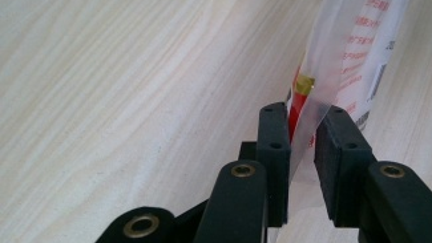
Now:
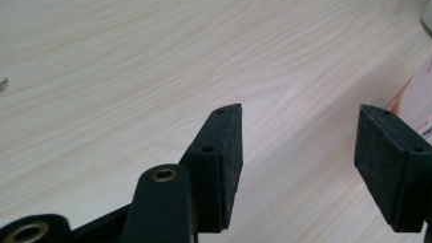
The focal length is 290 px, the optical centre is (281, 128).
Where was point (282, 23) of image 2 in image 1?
[108, 44]
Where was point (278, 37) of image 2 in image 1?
[107, 74]
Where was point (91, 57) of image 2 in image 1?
out of view
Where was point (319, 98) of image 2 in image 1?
[185, 165]
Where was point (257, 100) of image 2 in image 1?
[93, 203]
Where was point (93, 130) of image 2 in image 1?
out of view
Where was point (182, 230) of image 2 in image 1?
on the gripper
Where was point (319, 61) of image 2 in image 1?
[176, 98]
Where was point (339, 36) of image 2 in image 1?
[199, 41]
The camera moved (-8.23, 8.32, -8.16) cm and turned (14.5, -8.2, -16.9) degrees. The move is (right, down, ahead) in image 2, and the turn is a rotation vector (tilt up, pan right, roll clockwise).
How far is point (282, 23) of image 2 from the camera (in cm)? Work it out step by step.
In image 1: (108, 44)
Lens distortion: small
Without the rotation = (108, 44) rotated by (-14.5, 8.2, 16.9) degrees = (185, 86)
Shift in x = 185 − 282 = -97 px
Pixels from centre = 185 − 281 = -96 px
Depth = (focal length × move right − pixels from centre × move ahead) / shift = (290 × (-8.23) − (-96) × (-8.16)) / (-97) = (-2386.7 − 783.36) / (-97) = -3170.06 / (-97) = 32.7 cm
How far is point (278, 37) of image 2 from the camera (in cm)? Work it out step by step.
In image 1: (107, 74)
Lens distortion: small
Without the rotation = (107, 74) rotated by (-14.5, 8.2, 16.9) degrees = (174, 110)
Shift in x = 174 − 278 = -104 px
Pixels from centre = 174 − 281 = -107 px
Depth = (focal length × move right − pixels from centre × move ahead) / shift = (290 × (-8.23) − (-107) × (-8.16)) / (-104) = (-2386.7 − 873.12) / (-104) = -3259.82 / (-104) = 31.3 cm
